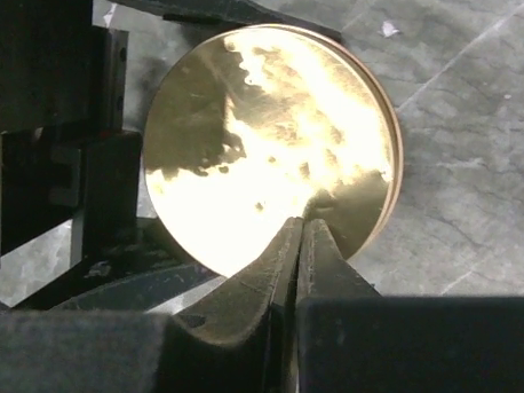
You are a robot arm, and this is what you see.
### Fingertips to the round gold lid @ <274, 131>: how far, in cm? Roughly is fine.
Approximately 3 cm.

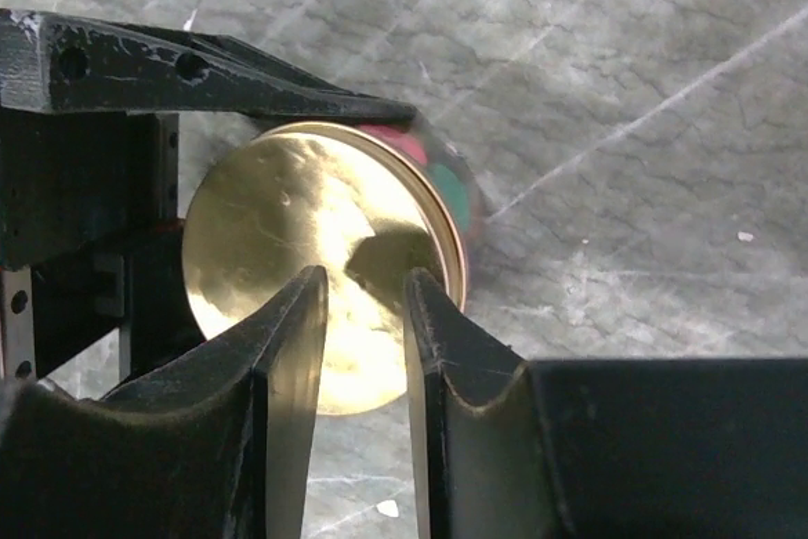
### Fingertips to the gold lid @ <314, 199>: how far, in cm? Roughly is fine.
Approximately 3 cm.

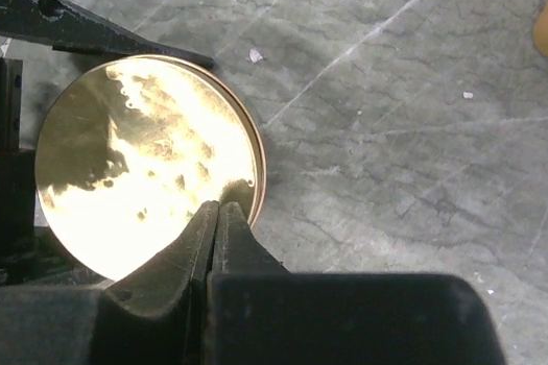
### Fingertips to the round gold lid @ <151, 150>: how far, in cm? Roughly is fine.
Approximately 3 cm.

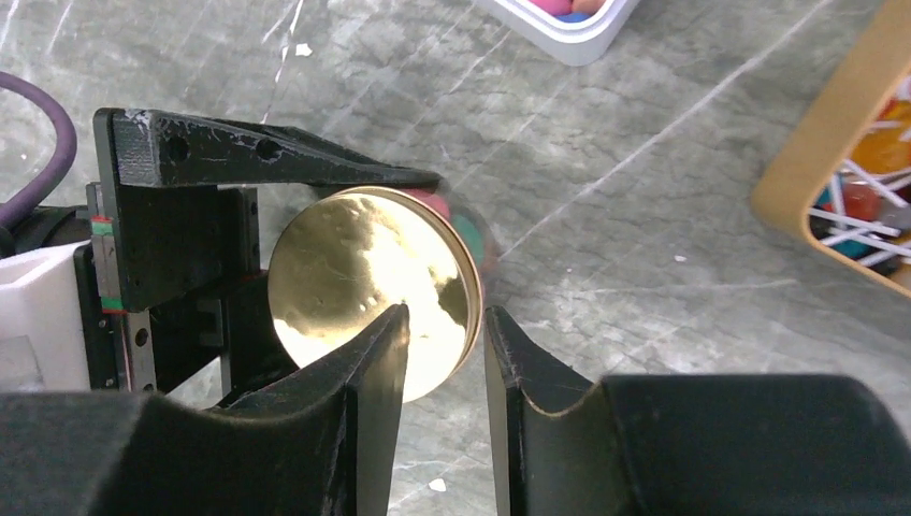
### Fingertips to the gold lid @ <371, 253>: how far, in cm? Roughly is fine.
Approximately 4 cm.

